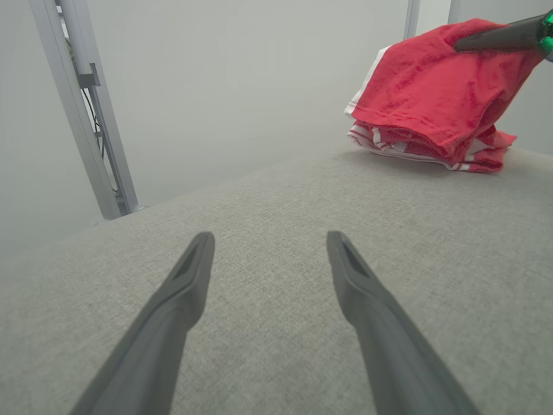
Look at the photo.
Q1. Calculate the distance from the surface at x=238, y=357 to the garment at pixel x=436, y=104. Reply in plain English.
A1. Straight line: 0.315 m.

Q2. distance from camera to the garment at pixel x=436, y=104? Reply in plain English.
A2. Estimated at 0.301 m.

Q3. Between the surface at x=385, y=140 and the surface at x=225, y=76, how far is it? Reply in plain English.
A3. Close to 0.390 m.

Q4. Estimate how far from the lens the surface at x=28, y=65 is. Reply in plain English.
A4. Looks like 0.393 m.

